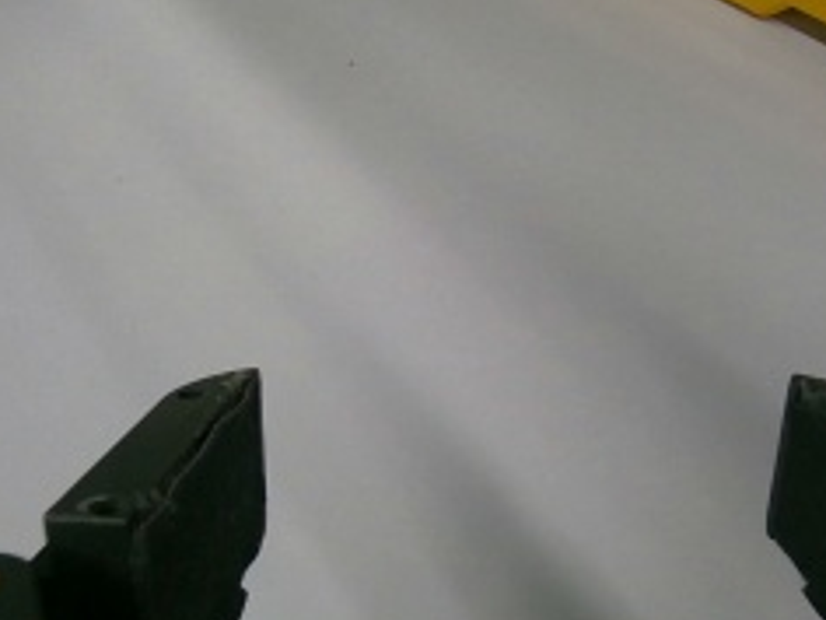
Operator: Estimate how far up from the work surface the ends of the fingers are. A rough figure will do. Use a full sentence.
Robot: The fingertips are 62 millimeters off the work surface.
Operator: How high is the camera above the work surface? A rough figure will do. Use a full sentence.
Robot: The lens's height over the work surface is 163 millimeters.
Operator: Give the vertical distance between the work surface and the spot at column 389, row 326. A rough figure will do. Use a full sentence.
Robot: Relative to the work surface, the height of the spot at column 389, row 326 is 0 millimeters.
